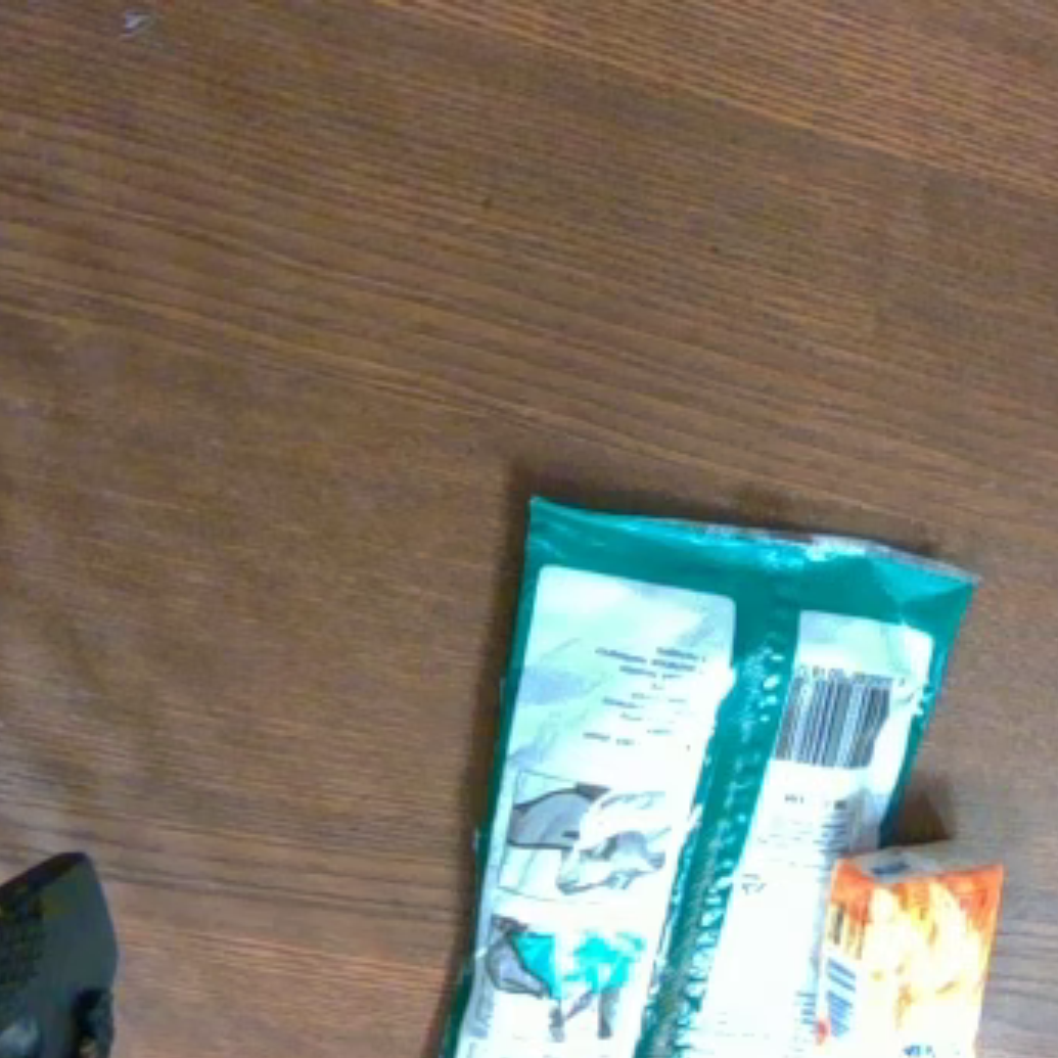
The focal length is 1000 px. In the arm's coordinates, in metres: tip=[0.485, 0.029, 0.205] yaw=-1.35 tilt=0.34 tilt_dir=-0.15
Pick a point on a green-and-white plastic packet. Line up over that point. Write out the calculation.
Green-and-white plastic packet: at (722, 685)
Going straight down, the gripper lands at: (531, 576)
Offset right in the image ≈ 0.056 m
Offset up in the image ≈ -0.033 m
Image right, in the arm's axes = (cos(yaw), sin(yaw)) = (cos(-1.35), sin(-1.35)) = (0.219, -0.976)
Image up, in the arm's axes = (-sin(yaw), cos(yaw)) = (0.976, 0.219)
Move = offset right × image right + offset up × image up = 0.056 × (0.219, -0.976) + (-0.033) × (0.976, 0.219) = (-0.020, -0.062) m
New position = tip + move = (0.485, 0.029) + (-0.020, -0.062) = (0.465, -0.033) m
Length of the move = √((-0.020)² + (-0.062)²) = 0.065 m
Lined up before moving (within 0.02 m)? 0.065 ≥ 0.02, so no
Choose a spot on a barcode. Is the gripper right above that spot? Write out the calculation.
Barcode: at (838, 703)
Going straight down, the gripper lands at: (531, 576)
Offset right in the image ≈ 0.094 m
Offset up in the image ≈ -0.041 m
Image right, in the arm's axes = (cos(yaw), sin(yaw)) = (cos(-1.35), sin(-1.35)) = (0.219, -0.976)
Image up, in the arm's axes = (-sin(yaw), cos(yaw)) = (0.976, 0.219)
Move = offset right × image right + offset up × image up = 0.094 × (0.219, -0.976) + (-0.041) × (0.976, 0.219) = (-0.019, -0.101) m
New position = tip + move = (0.485, 0.029) + (-0.019, -0.101) = (0.466, -0.072) m
Length of the move = √((-0.019)² + (-0.101)²) = 0.103 m
Lined up (within 0.02 m)? 0.103 ≥ 0.02, so no
